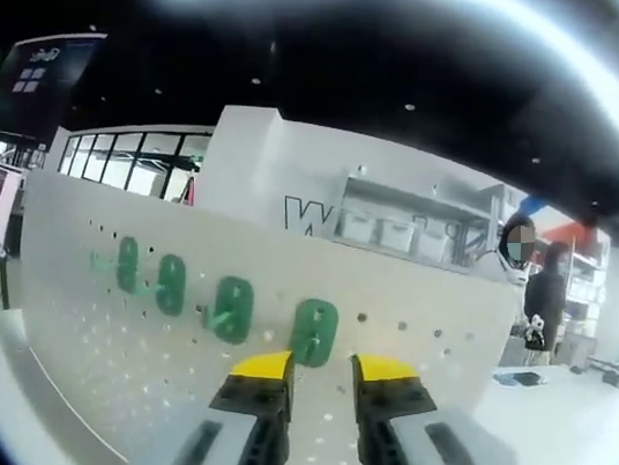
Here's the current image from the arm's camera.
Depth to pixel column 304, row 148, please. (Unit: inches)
approximately 107 inches
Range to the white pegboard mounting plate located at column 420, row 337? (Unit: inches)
approximately 5 inches
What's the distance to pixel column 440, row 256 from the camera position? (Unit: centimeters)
approximately 192 centimeters
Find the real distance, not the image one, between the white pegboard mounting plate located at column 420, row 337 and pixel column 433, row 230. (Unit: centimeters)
approximately 268 centimeters
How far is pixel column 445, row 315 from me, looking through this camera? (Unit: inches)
approximately 5 inches
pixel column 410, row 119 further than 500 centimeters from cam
no
